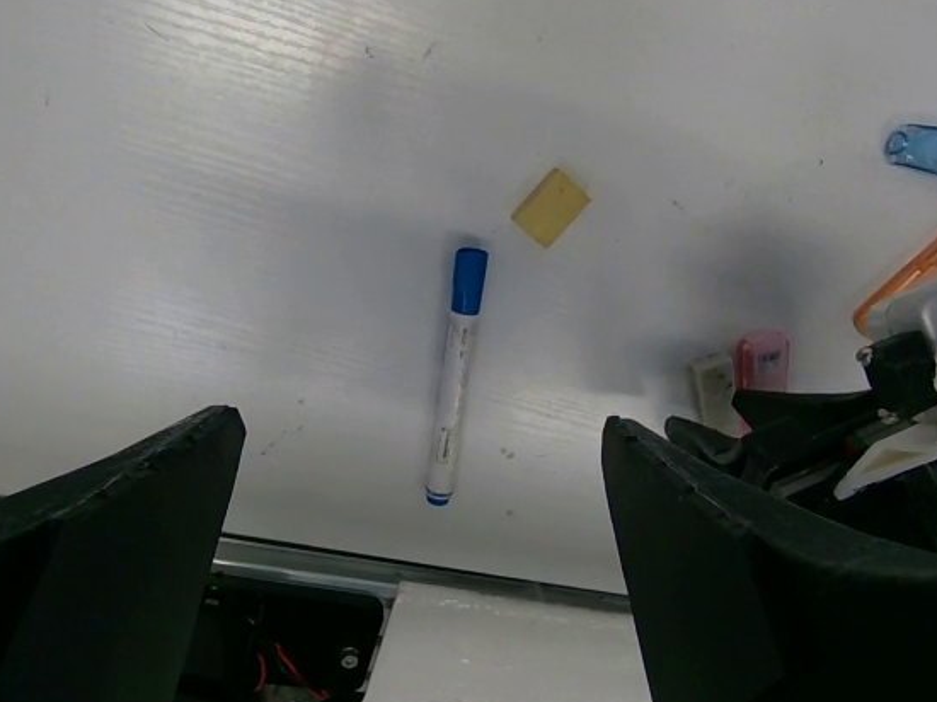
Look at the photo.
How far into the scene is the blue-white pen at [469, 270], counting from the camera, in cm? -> Approximately 32.3 centimeters
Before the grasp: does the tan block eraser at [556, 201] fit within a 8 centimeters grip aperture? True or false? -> True
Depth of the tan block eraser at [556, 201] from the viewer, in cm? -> Approximately 31.8 centimeters
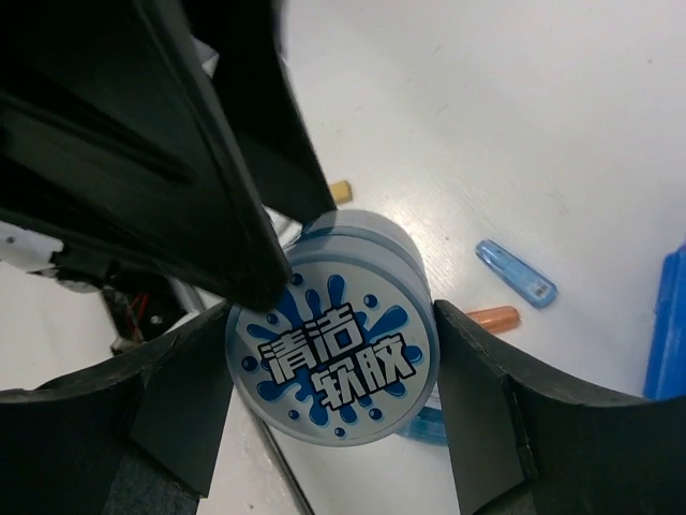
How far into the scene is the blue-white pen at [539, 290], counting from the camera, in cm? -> Approximately 38.6 centimeters
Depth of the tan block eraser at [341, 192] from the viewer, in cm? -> Approximately 50.0 centimeters
